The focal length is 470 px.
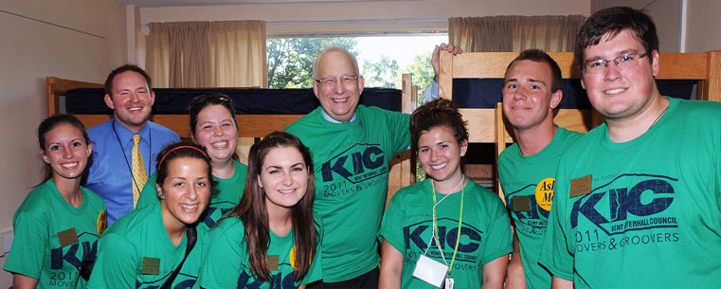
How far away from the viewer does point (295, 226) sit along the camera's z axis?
1939 millimetres

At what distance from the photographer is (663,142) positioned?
1.21 meters

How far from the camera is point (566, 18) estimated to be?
6172 millimetres

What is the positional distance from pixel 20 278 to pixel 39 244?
0.54 ft

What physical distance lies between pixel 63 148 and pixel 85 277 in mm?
610

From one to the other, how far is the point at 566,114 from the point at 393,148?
0.86 meters

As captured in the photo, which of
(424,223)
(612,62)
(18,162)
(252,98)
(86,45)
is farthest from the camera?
(86,45)

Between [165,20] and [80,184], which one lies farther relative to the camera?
[165,20]

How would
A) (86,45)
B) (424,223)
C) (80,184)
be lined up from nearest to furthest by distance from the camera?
1. (424,223)
2. (80,184)
3. (86,45)

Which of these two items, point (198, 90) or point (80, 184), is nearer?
point (80, 184)

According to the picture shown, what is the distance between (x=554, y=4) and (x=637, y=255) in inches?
229

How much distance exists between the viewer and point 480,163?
14.4ft

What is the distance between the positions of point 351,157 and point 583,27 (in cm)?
113

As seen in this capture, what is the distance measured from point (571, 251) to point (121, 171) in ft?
7.21

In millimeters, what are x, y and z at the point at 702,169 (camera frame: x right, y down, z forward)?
(849, 61, 1156)

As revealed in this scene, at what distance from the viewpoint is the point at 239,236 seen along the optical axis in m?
1.80

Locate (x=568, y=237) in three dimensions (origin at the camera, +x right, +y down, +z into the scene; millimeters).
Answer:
(617, 275, 1379)

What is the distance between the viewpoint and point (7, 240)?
163 inches

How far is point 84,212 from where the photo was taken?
2215 millimetres

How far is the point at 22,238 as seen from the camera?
204 cm

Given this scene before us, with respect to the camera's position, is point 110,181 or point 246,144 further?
point 246,144

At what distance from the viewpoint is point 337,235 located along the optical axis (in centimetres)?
210

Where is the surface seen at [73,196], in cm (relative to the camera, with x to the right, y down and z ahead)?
(-136, 25, 221)
